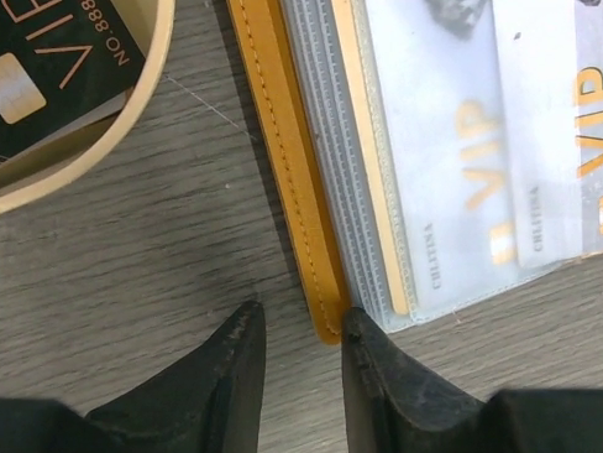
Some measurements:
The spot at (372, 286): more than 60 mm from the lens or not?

yes

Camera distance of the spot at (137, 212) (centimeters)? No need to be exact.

Looks like 14 cm.

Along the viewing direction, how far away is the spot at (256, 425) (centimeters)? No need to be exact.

Roughly 12 cm from the viewpoint.

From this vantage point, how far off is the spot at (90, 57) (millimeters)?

109 mm from the camera.

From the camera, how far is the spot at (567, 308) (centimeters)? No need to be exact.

Close to 17 cm.

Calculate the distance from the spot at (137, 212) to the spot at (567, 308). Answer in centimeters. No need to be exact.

About 14 cm apart.

